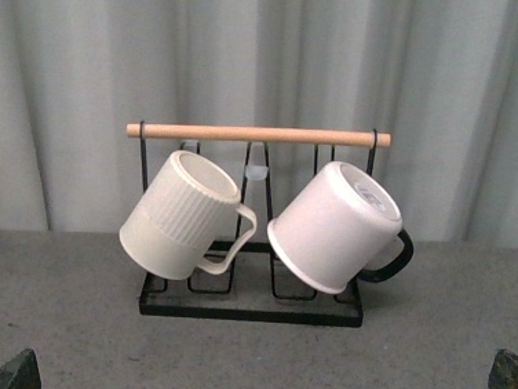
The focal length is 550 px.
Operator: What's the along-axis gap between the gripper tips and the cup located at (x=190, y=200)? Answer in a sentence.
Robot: Counting only the direction the gripper points, the cup located at (x=190, y=200) is ahead of the jaw tips by 35.4 cm.
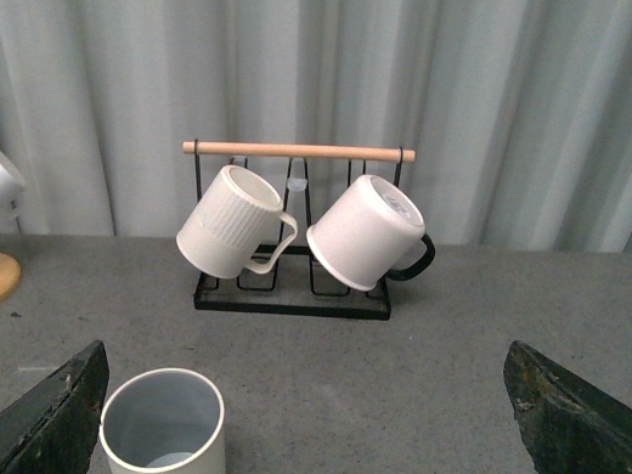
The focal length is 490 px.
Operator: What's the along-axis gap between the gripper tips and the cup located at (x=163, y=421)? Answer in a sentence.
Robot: Counting only the direction the gripper points, the cup located at (x=163, y=421) is ahead of the jaw tips by 18.1 cm.
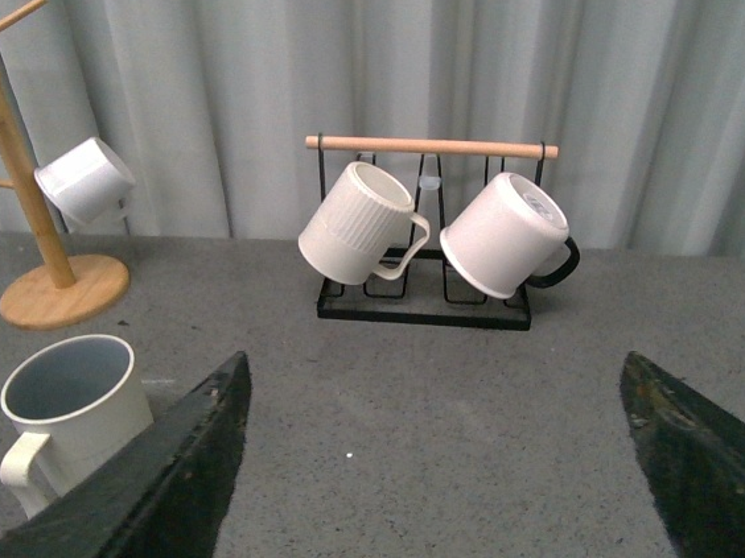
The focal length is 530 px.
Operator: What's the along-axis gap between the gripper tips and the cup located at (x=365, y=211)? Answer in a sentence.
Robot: Counting only the direction the gripper points, the cup located at (x=365, y=211) is ahead of the jaw tips by 35.6 cm.
